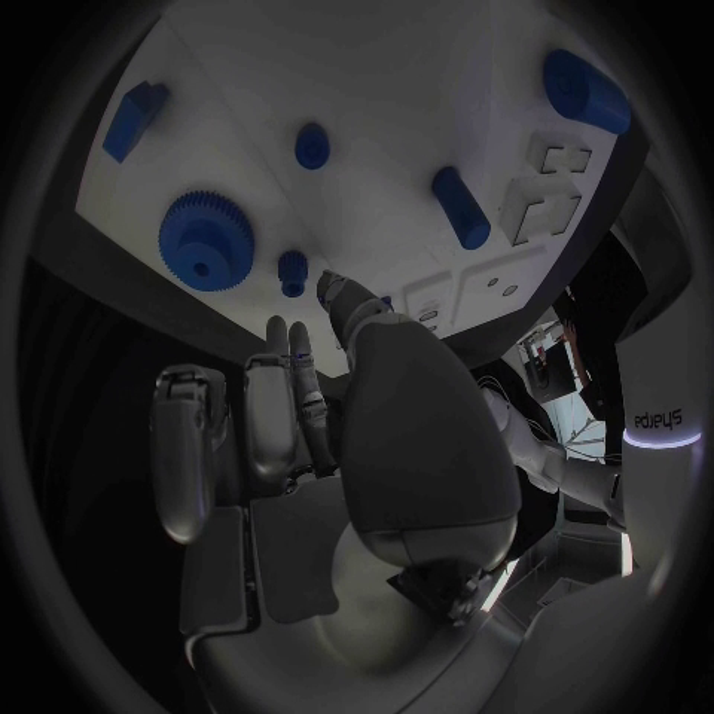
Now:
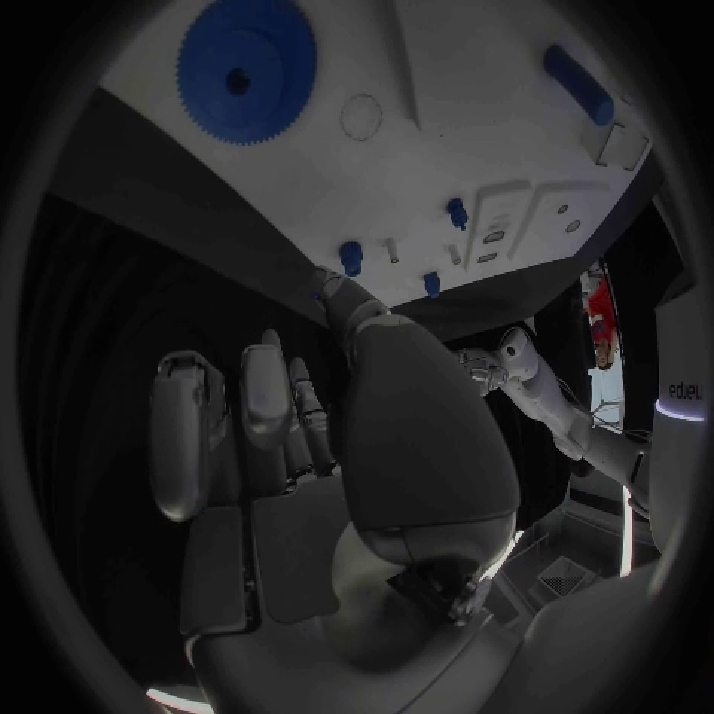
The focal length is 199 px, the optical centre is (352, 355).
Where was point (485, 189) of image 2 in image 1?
[409, 286]
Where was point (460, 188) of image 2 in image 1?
[386, 289]
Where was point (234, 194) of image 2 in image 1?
[211, 308]
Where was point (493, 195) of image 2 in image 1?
[416, 290]
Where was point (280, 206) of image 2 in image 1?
[245, 318]
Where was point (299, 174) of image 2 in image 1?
[255, 300]
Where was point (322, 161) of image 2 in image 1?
[270, 292]
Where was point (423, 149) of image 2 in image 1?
[345, 274]
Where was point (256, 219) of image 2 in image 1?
[229, 323]
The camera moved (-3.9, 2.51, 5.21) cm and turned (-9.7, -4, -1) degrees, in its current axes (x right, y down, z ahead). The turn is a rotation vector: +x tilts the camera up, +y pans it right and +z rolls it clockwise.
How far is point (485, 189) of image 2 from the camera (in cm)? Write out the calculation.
Same point in image 1: (409, 286)
Lens distortion: too large to triangulate
Estimated depth ≈ 12.0 cm
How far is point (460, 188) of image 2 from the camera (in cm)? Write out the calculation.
Same point in image 1: (386, 289)
Lens distortion: too large to triangulate
Estimated depth ≈ 12.3 cm
